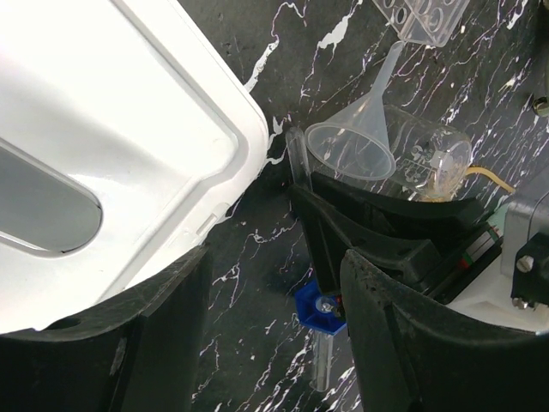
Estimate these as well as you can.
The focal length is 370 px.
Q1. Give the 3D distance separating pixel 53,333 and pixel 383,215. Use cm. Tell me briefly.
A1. That's roughly 19.1 cm.

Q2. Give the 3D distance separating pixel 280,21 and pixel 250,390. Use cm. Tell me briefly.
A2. That's roughly 32.7 cm.

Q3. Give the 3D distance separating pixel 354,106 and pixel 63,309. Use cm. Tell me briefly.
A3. That's roughly 21.4 cm.

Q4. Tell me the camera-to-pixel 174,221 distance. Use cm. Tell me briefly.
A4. Approximately 20.7 cm.

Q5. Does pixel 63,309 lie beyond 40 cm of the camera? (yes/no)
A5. No

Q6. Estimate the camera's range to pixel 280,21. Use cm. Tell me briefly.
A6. 20.9 cm from the camera.

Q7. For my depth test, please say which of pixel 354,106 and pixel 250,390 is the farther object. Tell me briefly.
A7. Pixel 250,390 is the farther one.

